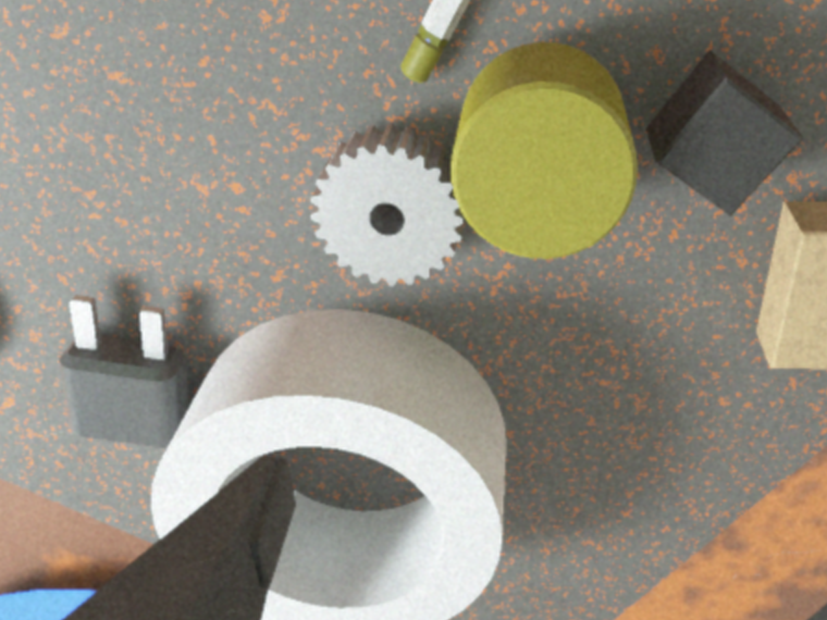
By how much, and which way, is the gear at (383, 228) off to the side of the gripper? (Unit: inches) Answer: left: 2.1
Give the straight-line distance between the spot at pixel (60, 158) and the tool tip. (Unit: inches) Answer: 8.0
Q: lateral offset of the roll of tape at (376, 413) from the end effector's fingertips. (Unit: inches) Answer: left: 2.1
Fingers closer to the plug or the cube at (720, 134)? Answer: cube
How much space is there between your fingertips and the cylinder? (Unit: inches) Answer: 4.0
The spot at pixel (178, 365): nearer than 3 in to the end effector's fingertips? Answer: no
